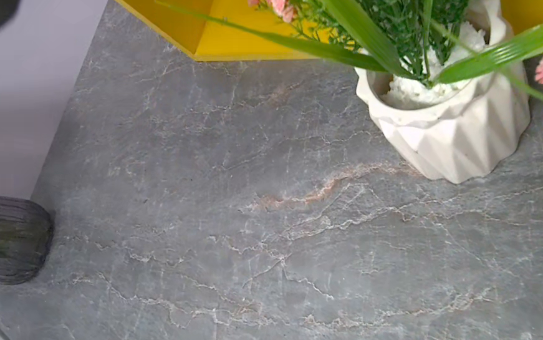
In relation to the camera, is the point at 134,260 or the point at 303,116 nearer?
the point at 303,116

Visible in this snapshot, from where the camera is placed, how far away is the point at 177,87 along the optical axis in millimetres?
513

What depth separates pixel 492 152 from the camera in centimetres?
23.5

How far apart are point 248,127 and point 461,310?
25.2 cm

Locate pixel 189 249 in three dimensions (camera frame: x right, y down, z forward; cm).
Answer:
(-7.5, 7.2, 41.2)

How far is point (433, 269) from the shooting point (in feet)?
0.845

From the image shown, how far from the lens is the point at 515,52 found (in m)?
0.166

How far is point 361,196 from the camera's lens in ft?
1.019

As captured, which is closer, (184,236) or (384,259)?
(384,259)

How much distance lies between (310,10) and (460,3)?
7.2 centimetres

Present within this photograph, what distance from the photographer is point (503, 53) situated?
0.558 ft

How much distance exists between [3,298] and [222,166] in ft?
1.327

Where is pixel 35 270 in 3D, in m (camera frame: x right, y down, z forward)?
(-0.294, 0.123, 0.578)

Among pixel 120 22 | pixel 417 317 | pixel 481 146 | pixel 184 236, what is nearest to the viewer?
pixel 481 146

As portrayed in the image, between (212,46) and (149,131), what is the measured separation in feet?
0.397

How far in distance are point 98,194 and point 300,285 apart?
328 millimetres

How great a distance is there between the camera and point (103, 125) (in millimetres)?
593

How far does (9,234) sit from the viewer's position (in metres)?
0.557

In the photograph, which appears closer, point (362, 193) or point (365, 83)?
point (365, 83)

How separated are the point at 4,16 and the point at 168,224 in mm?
309

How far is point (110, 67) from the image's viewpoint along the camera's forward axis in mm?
632

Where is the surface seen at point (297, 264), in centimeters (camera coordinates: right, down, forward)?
(2.3, 7.0, 32.7)

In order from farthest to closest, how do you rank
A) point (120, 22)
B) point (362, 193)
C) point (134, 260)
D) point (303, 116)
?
point (120, 22)
point (134, 260)
point (303, 116)
point (362, 193)
